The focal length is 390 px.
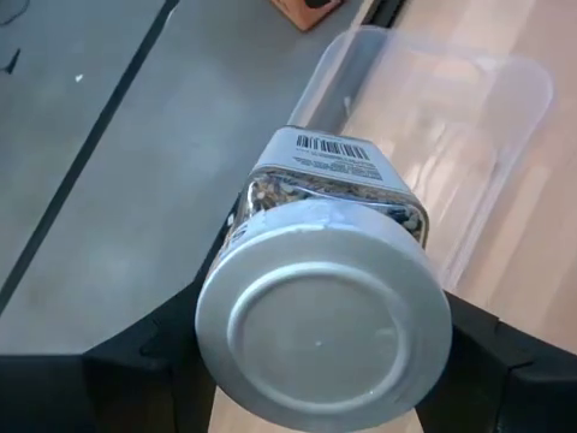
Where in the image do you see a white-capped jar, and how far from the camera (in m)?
(323, 300), 0.060 m

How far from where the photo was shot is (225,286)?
2.42 inches

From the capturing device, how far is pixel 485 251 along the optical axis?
283 millimetres

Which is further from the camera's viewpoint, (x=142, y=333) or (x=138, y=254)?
(x=138, y=254)

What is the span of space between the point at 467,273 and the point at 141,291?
1197 millimetres

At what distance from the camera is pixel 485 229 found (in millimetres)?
287

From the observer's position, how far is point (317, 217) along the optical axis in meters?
0.061

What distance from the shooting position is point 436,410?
0.263 ft

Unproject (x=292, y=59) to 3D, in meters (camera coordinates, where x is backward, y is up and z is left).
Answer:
(-1.369, 0.548, -0.012)

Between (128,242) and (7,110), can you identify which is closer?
(128,242)

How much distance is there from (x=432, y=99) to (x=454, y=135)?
0.120ft

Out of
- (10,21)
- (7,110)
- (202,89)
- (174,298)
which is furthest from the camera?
(10,21)

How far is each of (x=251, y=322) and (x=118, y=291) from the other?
4.580ft

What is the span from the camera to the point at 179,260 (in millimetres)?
1275

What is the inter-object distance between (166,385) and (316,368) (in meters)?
0.024

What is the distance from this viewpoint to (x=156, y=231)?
1328mm

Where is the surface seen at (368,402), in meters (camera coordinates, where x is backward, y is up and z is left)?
(-0.065, -0.031, -0.013)

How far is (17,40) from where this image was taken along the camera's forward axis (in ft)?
6.091
